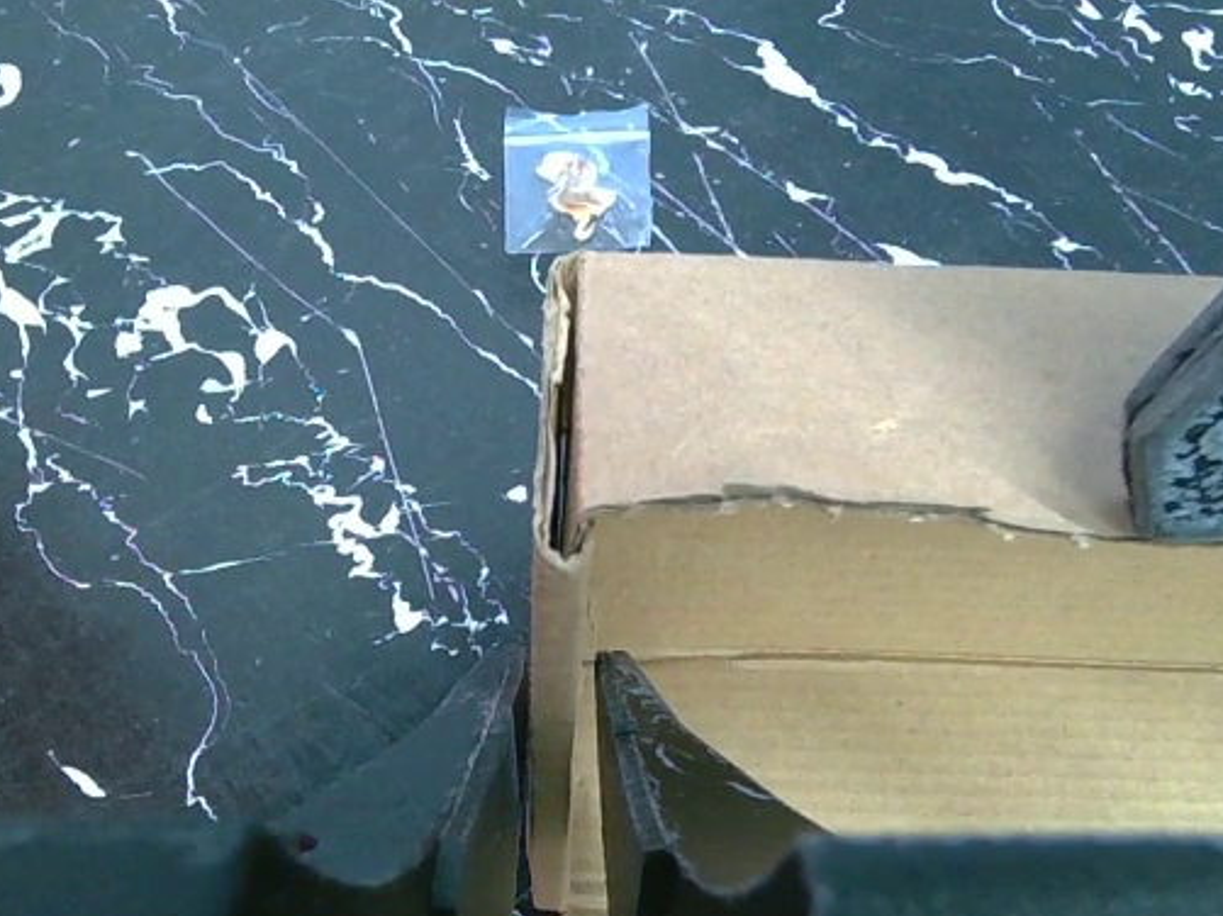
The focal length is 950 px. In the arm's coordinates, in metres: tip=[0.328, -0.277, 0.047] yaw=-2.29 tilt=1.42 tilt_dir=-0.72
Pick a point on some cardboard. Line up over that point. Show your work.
Cardboard: pixel (829, 488)
Where the gripper would land: (559, 675)
Gap right in the picture ~ 0.027 m
Gap up in the picture ~ -0.006 m (measured in the arm's xy plane; from this camera angle, the point appears above the landing spot)
Picture right, in the arm's axes = (cos(yaw), sin(yaw)) = (cos(-2.29), sin(-2.29)) = (-0.659, -0.752)
Picture up, in the arm's axes = (-sin(yaw), cos(yaw)) = (0.752, -0.659)
Move = gap right * picture right + gap up * picture up = 0.027 * (-0.659, -0.752) + (-0.006) * (0.752, -0.659) = (-0.022, -0.016) m
Target = tip + move = (0.328, -0.277) + (-0.022, -0.016) = (0.306, -0.293) m
Distance to move = sqrt((-0.022)**2 + (-0.016)**2) = 0.027 m
Lined up already (within 0.02 m)? 0.027 >= 0.02, so no
